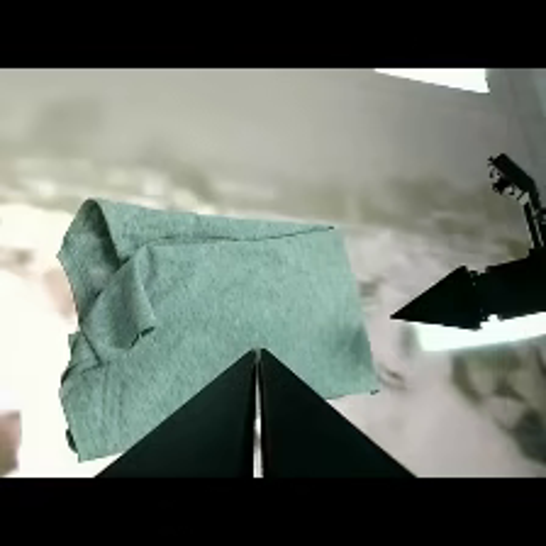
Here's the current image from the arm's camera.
Q1. Using depth, how far is the surface at (232, 162) from the surface at (120, 154) in inches? A rough figure will do. Leave out the unit.
A1. 5

Q2. Next: the surface at (442, 247) or the surface at (396, 437), which is closer to the camera?
A2. surface at (396, 437)

Q3. Quick one: depth of the surface at (132, 91) in inches? A rough figure will do. Leave out the unit.
A3. 23

